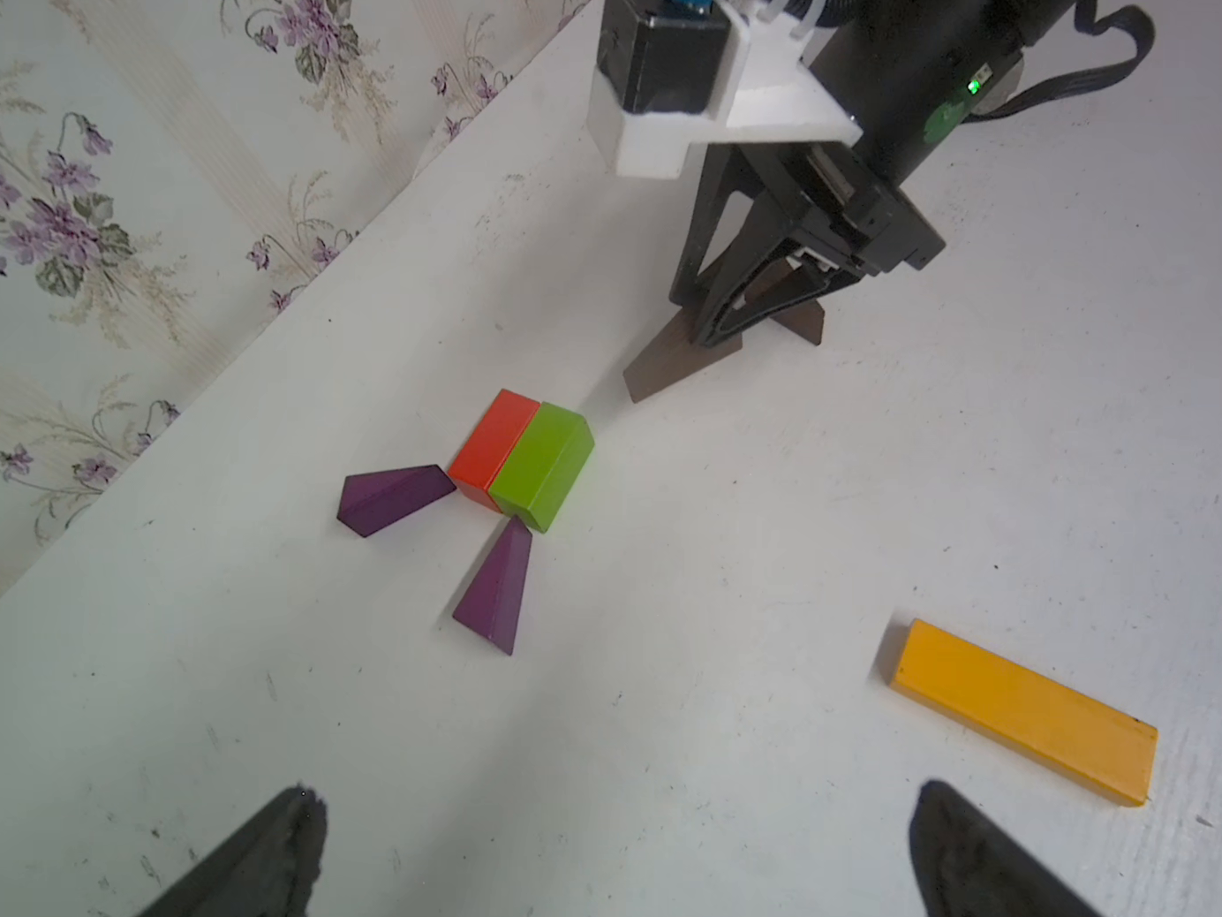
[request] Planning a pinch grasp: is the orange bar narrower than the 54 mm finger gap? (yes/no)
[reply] Yes
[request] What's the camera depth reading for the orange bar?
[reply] 241 mm
